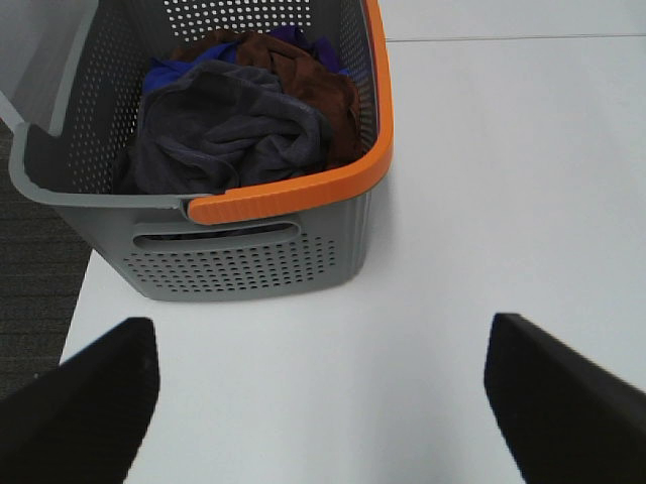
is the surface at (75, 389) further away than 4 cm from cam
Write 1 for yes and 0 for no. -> 1
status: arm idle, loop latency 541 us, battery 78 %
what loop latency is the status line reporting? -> 541 us
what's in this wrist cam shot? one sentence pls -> A grey plastic basket with an orange strip along its rim holds crumpled dark grey, brown and blue cloths on a white surface, with dark gripper fingers at the lower left and right edges.
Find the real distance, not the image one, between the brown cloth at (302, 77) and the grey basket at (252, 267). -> 22.4 cm
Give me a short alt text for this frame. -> Laundry-style basket of crumpled cloths on a white surface, seen between gripper fingers.
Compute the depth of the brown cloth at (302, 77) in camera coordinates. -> 51.7 cm
